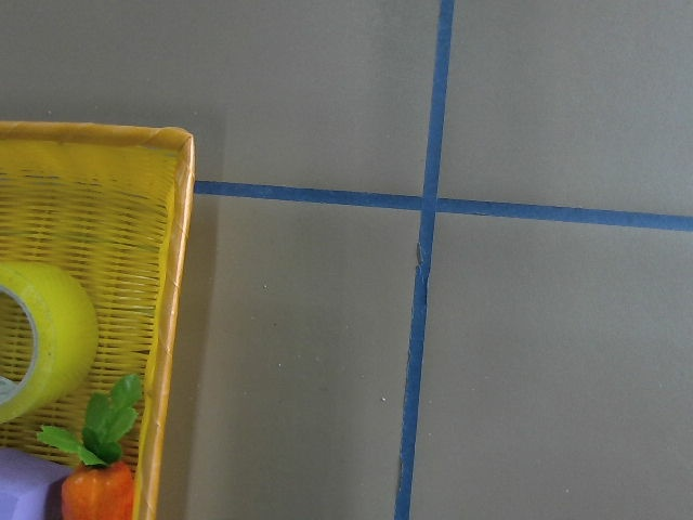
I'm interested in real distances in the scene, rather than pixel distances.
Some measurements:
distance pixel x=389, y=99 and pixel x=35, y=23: About 29.0 centimeters.
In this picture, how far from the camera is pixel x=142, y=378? 36.4 centimeters, roughly.
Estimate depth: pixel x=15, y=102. Estimated at 39.3 centimeters.
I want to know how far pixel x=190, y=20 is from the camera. Estimated at 38.7 centimeters.
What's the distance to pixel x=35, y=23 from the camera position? It's about 39.7 centimeters away.
